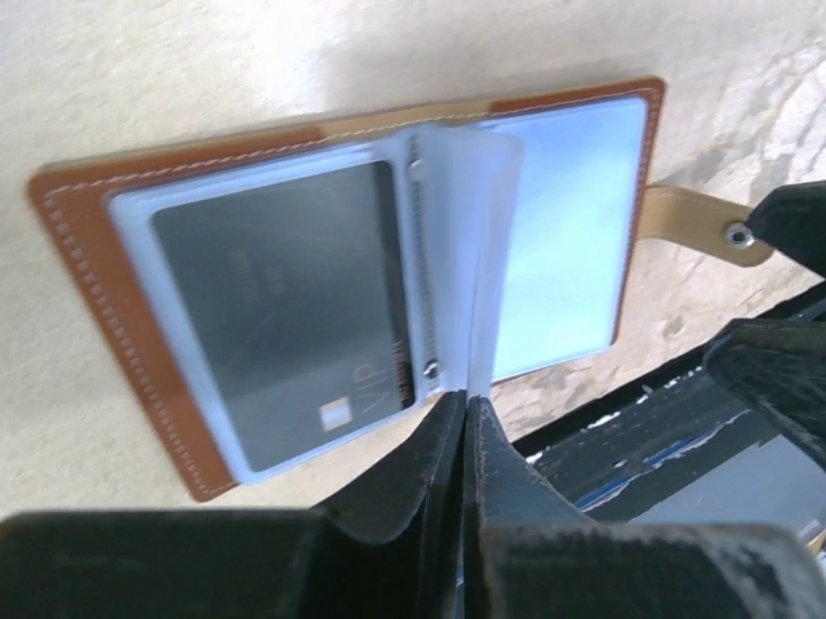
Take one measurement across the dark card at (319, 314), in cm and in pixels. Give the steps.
Real size ≈ 5.5 cm
Edge pixels: (200, 342), (404, 296)
Size in the image = √((404 − 200)² + (342 − 296)²) = 209 px
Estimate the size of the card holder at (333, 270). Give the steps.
Real size ≈ 15.8 cm
Edge pixels: (106, 337), (630, 247)
Size in the image = √((630 − 106)² + (337 − 247)²) = 532 px
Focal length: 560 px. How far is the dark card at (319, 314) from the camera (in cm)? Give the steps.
Depth = focal length × real size / size in the image = 560 × 5.5 / 209 = 14.7 cm
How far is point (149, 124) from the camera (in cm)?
11.1
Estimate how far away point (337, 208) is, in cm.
13.9
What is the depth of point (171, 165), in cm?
11.6
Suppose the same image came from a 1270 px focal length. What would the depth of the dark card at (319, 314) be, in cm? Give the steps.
Depth = focal length × real size / size in the image = 1270 × 5.5 / 209 = 33.4 cm
